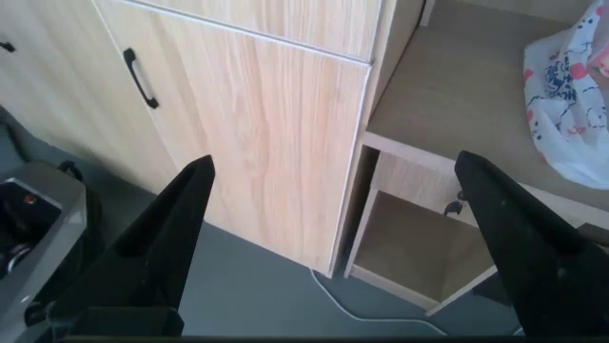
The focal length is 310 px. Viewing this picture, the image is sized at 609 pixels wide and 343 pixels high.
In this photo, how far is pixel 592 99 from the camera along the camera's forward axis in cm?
40.1

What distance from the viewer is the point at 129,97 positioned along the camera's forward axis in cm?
62.8

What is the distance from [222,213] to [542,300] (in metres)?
0.868

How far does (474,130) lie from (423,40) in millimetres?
223

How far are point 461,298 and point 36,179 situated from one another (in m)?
1.350

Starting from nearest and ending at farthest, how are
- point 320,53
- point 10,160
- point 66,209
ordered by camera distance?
1. point 320,53
2. point 66,209
3. point 10,160

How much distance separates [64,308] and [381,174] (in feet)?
1.601

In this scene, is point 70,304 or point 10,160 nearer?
point 70,304

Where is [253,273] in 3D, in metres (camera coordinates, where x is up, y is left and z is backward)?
(-0.302, 0.176, -0.985)

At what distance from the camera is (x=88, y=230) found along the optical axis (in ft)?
3.125

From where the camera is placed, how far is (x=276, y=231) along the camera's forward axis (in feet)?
2.725

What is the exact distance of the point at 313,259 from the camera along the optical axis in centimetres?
87.2

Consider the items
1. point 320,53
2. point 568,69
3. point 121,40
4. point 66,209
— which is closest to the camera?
point 320,53

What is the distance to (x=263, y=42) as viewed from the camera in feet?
1.292

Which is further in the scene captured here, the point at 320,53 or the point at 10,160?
the point at 10,160

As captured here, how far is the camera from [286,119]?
48.4cm

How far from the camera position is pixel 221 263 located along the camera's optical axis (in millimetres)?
1001

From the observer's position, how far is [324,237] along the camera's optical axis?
74.6cm

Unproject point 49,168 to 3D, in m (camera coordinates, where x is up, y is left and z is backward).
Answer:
(0.028, 0.817, -0.969)

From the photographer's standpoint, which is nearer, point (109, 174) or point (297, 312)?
point (297, 312)

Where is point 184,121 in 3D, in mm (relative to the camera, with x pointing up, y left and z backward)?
(107, 243, -605)

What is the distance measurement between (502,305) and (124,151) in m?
1.200

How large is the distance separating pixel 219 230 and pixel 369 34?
88.2 cm
